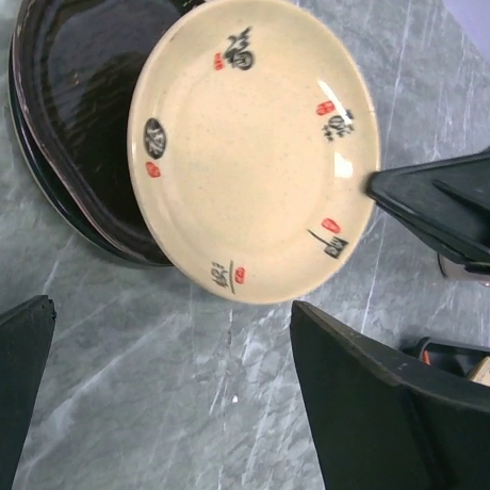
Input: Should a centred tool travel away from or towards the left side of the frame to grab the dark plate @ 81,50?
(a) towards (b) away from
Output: (a) towards
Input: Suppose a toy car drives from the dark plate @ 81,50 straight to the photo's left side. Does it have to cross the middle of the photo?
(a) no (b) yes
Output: (a) no
